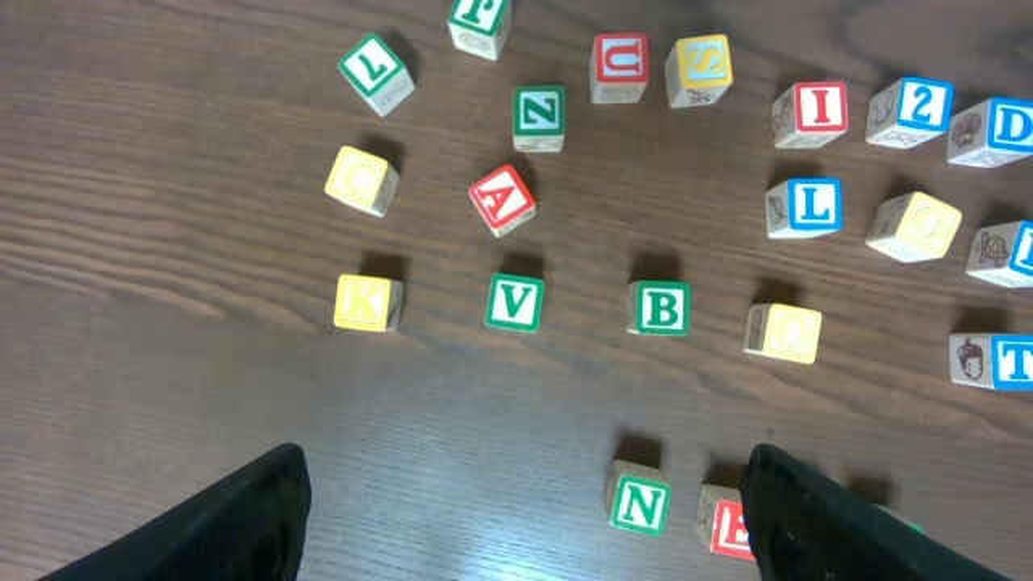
**relative to the red-lettered cube located at (504, 200), is the small wooden cube located at (809, 110) left or right in the picture?
(A) right
(B) left**
A

**If the robot picked up the red-lettered cube located at (504, 200), which horizontal direction would it need to carry it to reach the yellow cube located at (783, 328)?
(A) right
(B) left**
A

**Does the red-lettered cube located at (504, 200) measure over 1 cm across?
(A) Yes
(B) No**
A

